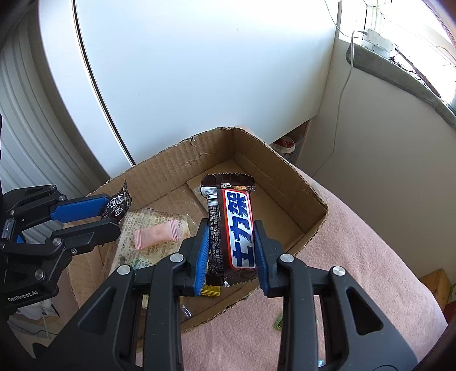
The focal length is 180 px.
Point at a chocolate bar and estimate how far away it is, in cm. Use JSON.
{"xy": [231, 264], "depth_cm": 9.7}
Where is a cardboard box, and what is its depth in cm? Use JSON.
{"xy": [165, 182], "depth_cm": 22.2}
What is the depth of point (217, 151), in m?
0.244
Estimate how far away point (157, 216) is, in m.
0.172
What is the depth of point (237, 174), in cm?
13.2
